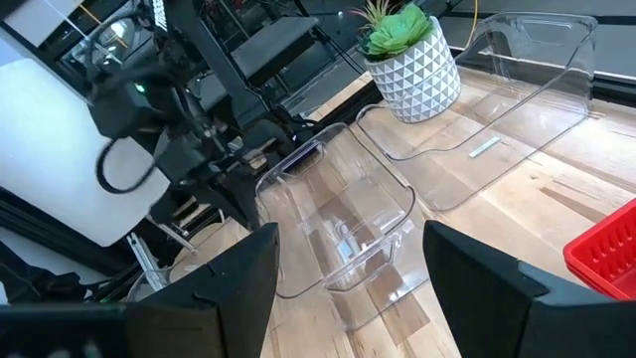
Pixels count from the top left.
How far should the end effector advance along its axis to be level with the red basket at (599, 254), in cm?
11.0 cm forward.

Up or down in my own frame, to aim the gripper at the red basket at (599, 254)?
Shift down.

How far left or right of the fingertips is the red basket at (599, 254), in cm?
I'd say 19.7 cm to the right.

